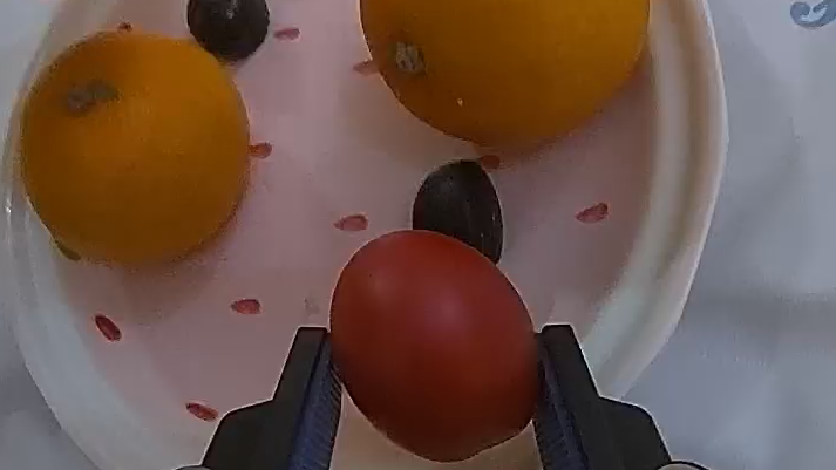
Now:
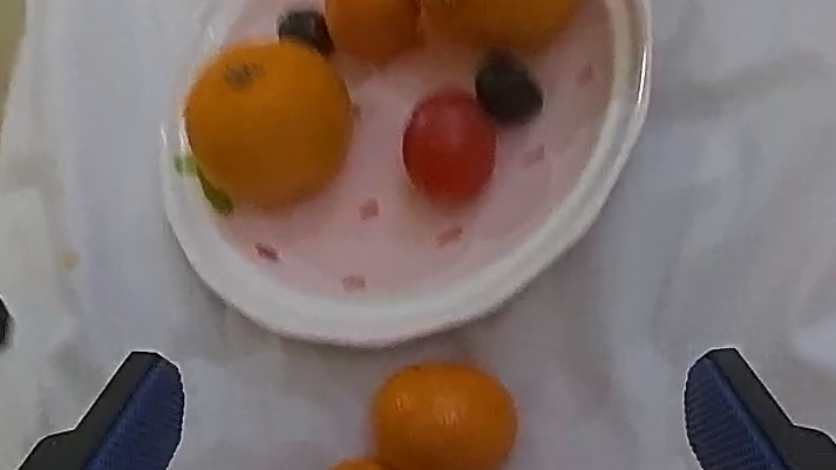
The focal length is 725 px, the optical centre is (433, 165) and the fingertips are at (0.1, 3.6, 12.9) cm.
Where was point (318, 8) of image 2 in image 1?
out of view
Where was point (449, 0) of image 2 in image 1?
[404, 64]
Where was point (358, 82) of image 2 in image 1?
[269, 114]
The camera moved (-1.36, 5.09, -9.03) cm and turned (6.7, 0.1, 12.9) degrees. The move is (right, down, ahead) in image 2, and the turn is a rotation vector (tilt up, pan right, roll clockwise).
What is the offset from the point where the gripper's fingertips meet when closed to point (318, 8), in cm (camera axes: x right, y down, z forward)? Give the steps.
In image 1: out of view, so can't triangulate
Depth by eye: about 30.3 cm
Right of the camera: about -4.9 cm
Down from the camera: about -6.7 cm
From the fingertips = (right, down, depth) - fingertips = (-4.9, -6.7, 30.3) - (0.1, 3.6, 12.9) = (-5.0, -10.3, 17.4) cm
If I closed now, would that point be between the fingertips? no
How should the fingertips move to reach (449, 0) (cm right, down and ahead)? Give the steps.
In image 1: (404, 64)
Lens distortion: small
Corrected for the turn = (404, 64) rotated by (-6.7, -0.1, -12.9) degrees = (391, 158)
Shift in y = 158 - 0 = 158 px
Pixels from centre = 158 - 165 = -7 px
Depth = (focal length * move down - pixels from centre * move ahead) / shift = (725 * 5.09 - (-7) * (-9.03)) / 158 = (3690.25 - 63.21) / 158 = 3627.04 / 158 = 23.0 cm
Right of the camera = (x - centre x) * depth / focal length = (449 - 433) * 23.0 / 725 = 0.5 cm
Down from the camera = (y - centre y) * depth / focal length = (0 - 165) * 23.0 / 725 = -5.2 cm
From the fingertips = (right, down, depth) - fingertips = (0.5, -5.2, 23.0) - (0.1, 3.6, 12.9) = (0.4, -8.8, 10.1) cm
If I closed now, would that point be between the fingertips? no
